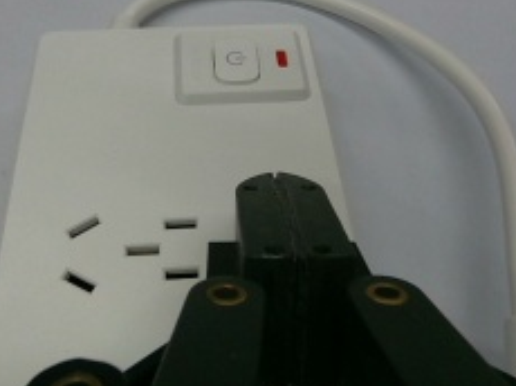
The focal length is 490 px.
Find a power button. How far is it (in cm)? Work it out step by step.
Location: (234, 50)
Edges: (214, 61), (256, 61)
Apparent size = 256 − 214 = 42 px
Actual size ≈ 1.3 cm
Depth = focal length × actual size ÷ apparent size = 490 × 1.3 ÷ 42 = 15.2 cm
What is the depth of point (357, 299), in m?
0.07
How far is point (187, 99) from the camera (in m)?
0.14
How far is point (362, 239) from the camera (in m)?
0.15
